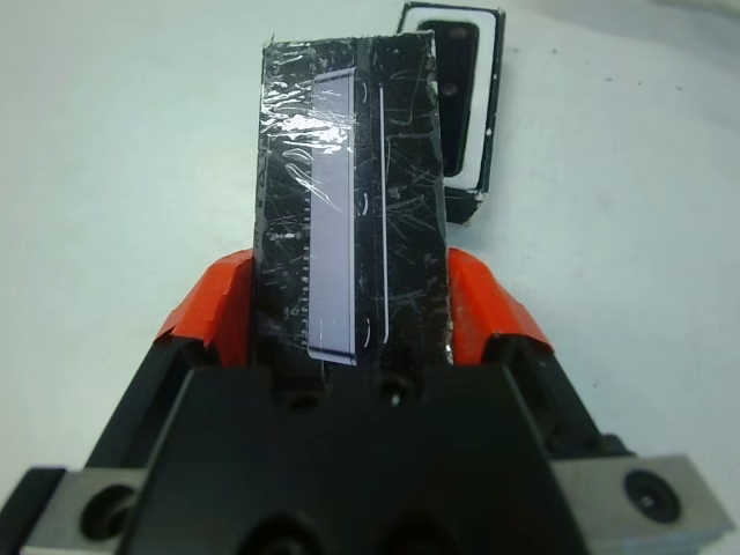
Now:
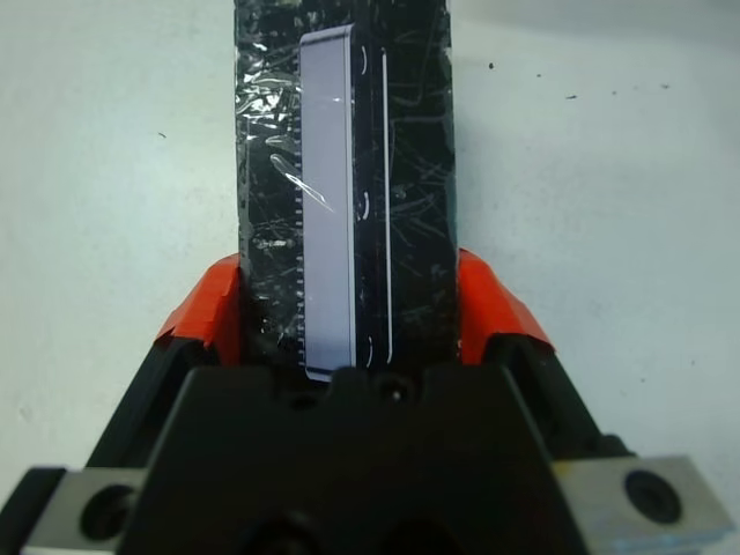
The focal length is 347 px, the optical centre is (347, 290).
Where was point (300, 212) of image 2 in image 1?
moved
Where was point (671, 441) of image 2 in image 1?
[609, 278]
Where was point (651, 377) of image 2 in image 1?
[602, 236]
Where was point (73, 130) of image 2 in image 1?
[282, 37]
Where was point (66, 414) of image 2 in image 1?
[226, 164]
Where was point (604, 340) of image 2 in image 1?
[572, 207]
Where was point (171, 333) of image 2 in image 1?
on the gripper
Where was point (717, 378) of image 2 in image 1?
[655, 252]
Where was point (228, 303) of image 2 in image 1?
on the gripper
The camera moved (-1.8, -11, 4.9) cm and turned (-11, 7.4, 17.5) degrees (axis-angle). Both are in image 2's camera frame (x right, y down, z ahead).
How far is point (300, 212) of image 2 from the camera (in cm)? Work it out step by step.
Same point in image 1: it moved, so can't triangulate
Depth by eye: about 9.9 cm
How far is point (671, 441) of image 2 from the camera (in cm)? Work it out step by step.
Same point in image 1: (609, 278)
Lens distortion: too large to triangulate
Depth by eye: about 10.4 cm
